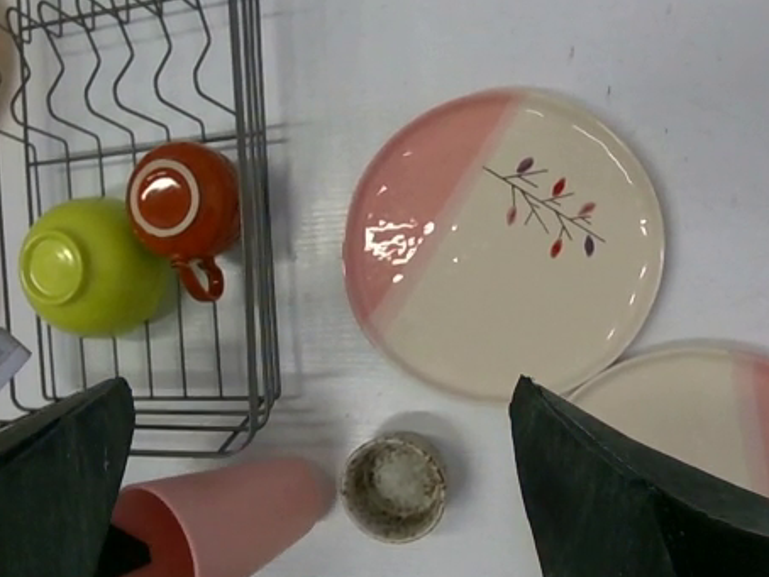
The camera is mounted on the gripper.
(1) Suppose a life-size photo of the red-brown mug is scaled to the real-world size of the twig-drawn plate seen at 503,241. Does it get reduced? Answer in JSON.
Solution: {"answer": "no"}
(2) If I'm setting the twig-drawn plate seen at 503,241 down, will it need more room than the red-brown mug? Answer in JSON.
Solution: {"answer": "yes"}
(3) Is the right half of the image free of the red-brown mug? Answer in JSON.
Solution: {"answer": "yes"}
